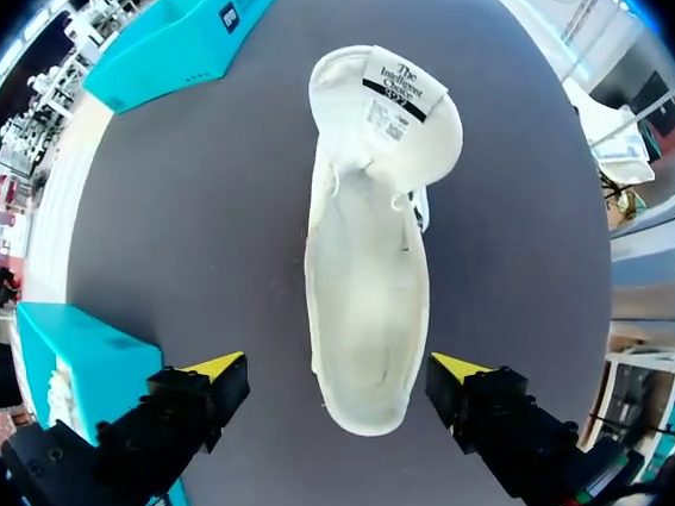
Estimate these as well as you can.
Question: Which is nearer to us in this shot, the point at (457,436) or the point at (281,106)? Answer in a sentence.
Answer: From the camera's viewpoint, the closer of the point at (457,436) and the point at (281,106) is the point at (457,436).

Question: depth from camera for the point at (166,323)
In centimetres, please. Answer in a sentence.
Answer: The point at (166,323) has a depth from the camera of 25cm.

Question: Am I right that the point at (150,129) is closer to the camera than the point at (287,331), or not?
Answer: No.

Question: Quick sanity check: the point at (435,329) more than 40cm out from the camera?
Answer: No.

